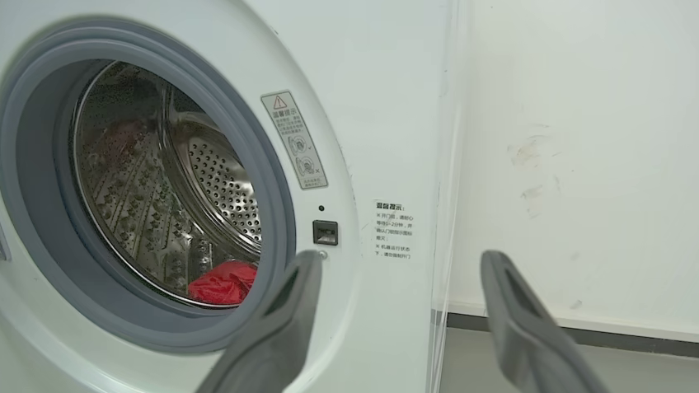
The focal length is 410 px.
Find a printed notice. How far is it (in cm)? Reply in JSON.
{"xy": [282, 106], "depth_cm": 32.4}
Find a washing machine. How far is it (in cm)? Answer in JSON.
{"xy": [164, 114], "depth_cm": 71.8}
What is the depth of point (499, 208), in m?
0.910
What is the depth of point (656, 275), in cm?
88.4
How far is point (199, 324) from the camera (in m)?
0.468
